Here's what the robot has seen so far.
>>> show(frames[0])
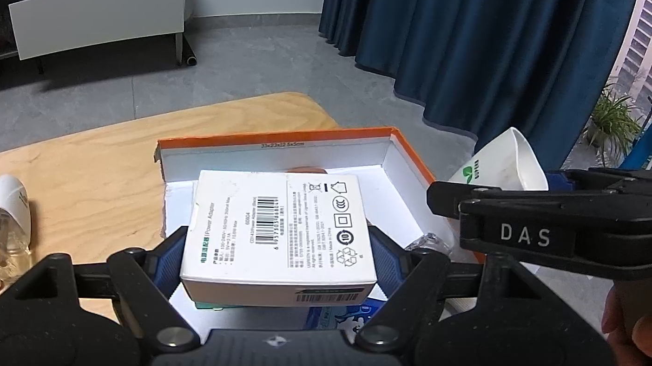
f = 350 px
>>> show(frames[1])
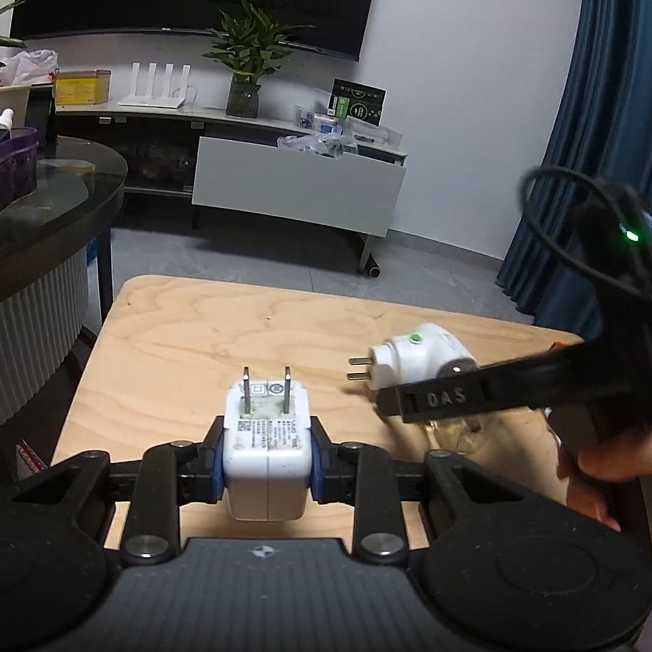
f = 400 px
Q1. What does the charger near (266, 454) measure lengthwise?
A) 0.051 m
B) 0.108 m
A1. A) 0.051 m

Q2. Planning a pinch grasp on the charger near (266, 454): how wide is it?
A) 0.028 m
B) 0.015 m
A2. A) 0.028 m

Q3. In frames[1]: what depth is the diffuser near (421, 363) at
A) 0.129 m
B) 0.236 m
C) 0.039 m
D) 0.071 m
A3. B) 0.236 m

